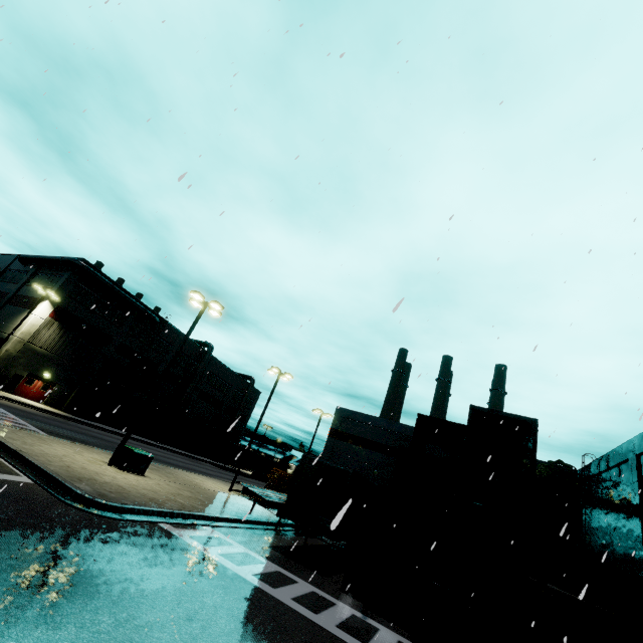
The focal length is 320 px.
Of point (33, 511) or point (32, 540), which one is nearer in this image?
point (32, 540)

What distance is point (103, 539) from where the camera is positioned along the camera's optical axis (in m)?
8.09

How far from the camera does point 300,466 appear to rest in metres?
15.3

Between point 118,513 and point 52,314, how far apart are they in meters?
32.7

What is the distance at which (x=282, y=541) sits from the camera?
16.2 meters

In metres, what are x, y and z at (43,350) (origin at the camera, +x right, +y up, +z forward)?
(-28.81, -2.97, 33.34)

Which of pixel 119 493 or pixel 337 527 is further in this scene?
pixel 337 527

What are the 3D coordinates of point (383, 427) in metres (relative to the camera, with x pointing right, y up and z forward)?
(6.46, -11.09, 33.62)

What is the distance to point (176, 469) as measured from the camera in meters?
24.6

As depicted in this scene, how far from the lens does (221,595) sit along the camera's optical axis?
7.61 meters

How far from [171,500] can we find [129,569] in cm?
737

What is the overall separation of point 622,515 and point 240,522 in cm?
2165

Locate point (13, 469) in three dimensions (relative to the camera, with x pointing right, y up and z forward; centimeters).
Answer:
(-1015, -488, 1059)

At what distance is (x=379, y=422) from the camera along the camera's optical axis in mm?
34062

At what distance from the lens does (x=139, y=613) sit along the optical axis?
5664 mm

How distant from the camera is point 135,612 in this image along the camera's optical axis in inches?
222

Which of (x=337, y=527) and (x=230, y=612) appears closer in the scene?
(x=230, y=612)

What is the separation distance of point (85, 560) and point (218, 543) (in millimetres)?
5779

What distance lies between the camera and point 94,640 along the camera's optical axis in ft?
15.2

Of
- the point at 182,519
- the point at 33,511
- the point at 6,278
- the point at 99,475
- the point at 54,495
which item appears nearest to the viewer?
the point at 33,511

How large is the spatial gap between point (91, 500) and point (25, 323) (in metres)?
32.0

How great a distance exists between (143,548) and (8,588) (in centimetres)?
397

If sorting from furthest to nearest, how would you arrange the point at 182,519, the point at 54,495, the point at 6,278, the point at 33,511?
the point at 6,278 > the point at 182,519 > the point at 54,495 > the point at 33,511
